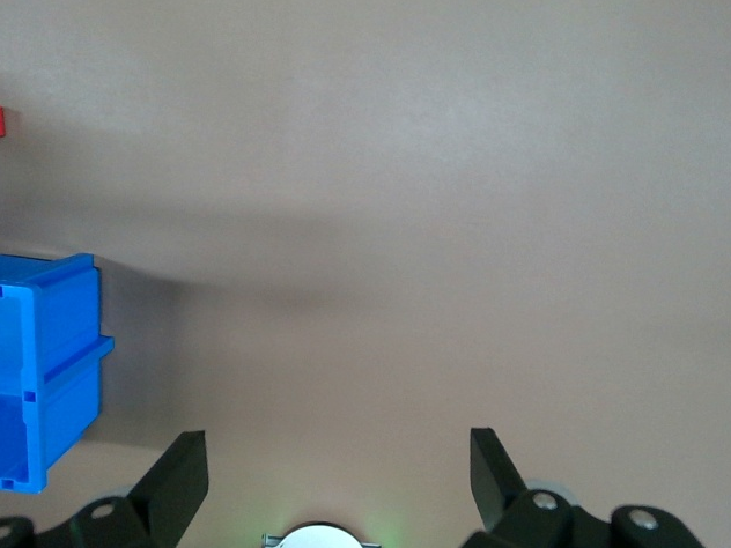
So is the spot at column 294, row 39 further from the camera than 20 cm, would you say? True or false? true
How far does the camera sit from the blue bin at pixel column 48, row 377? about 50.2 cm
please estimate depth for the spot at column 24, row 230 about 58.9 cm
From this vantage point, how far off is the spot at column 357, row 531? about 69.6 cm
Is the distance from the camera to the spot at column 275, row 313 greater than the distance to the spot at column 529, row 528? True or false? true
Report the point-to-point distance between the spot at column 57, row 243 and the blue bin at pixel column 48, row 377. about 18.9 cm
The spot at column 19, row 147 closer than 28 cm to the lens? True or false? false
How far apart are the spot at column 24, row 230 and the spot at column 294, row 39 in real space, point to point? about 43.2 cm
